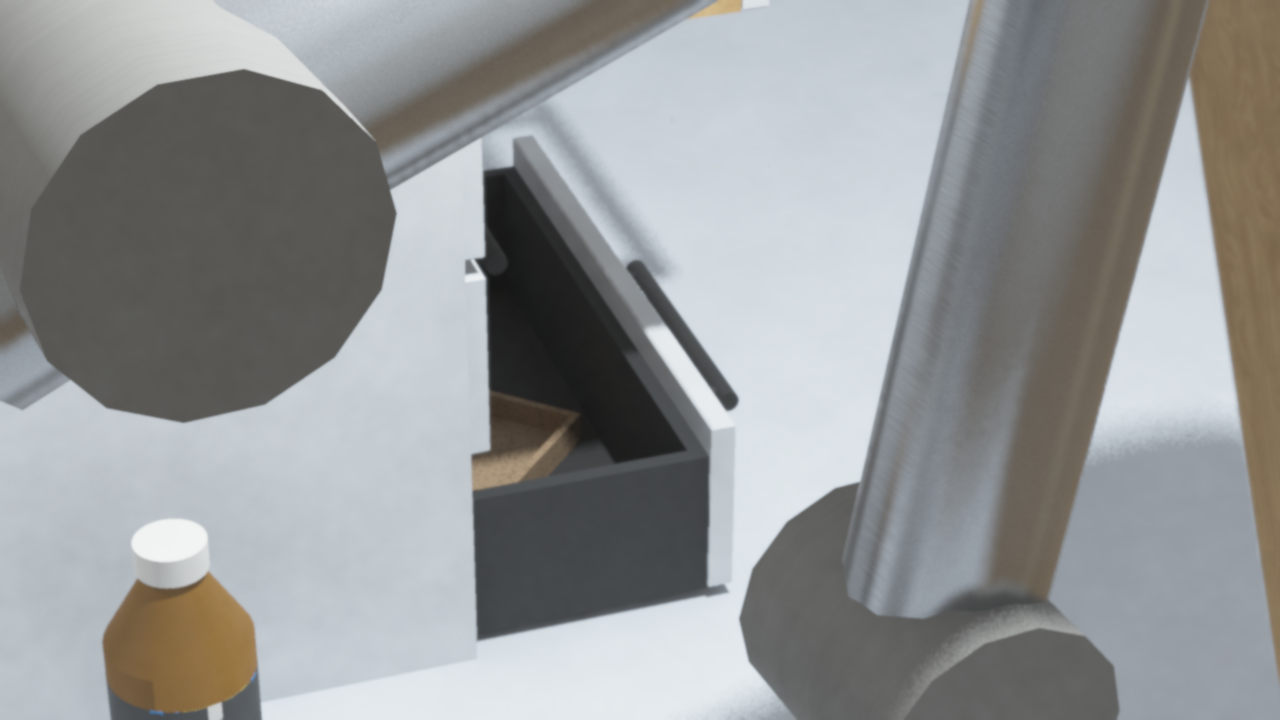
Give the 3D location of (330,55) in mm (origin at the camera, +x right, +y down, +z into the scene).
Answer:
(-88, -86, 831)

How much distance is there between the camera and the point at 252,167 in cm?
80.0

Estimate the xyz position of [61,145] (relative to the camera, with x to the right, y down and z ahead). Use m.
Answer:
(-0.154, -0.057, 0.778)

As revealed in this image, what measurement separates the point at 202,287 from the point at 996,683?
1.380 feet

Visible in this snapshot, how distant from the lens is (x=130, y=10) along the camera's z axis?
2.678ft

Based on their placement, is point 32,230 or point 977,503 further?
point 977,503

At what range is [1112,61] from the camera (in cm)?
101.6

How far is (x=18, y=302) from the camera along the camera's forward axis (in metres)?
0.81

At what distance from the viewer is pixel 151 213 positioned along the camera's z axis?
2.602 ft

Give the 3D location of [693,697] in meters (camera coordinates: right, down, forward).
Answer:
(0.025, 0.155, 1.344)

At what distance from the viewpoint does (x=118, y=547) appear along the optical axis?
127.2 centimetres

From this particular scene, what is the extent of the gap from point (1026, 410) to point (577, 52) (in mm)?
282

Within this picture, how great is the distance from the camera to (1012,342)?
1.07m

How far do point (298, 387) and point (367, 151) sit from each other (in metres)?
0.46

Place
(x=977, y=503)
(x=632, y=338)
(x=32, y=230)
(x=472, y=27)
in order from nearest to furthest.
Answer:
1. (x=32, y=230)
2. (x=472, y=27)
3. (x=977, y=503)
4. (x=632, y=338)

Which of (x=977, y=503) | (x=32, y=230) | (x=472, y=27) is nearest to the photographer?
(x=32, y=230)

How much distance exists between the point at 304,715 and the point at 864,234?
54.1cm

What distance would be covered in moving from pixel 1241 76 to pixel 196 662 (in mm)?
2827

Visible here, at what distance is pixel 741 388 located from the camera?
1.58 meters

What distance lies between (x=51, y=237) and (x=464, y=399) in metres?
0.52

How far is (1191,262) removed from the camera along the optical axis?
1.70 meters

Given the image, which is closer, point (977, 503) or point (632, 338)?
point (977, 503)
